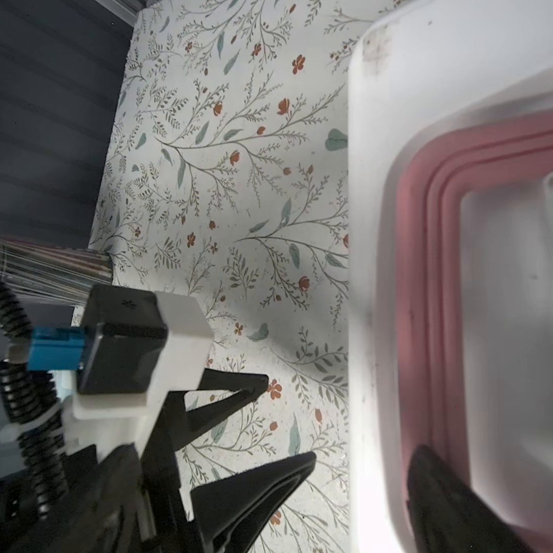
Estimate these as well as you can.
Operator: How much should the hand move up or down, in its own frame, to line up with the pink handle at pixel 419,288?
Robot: 0.033 metres up.
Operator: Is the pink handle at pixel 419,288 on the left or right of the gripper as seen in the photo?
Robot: Right.
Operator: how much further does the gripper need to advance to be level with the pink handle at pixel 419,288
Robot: Roughly 0.034 metres.
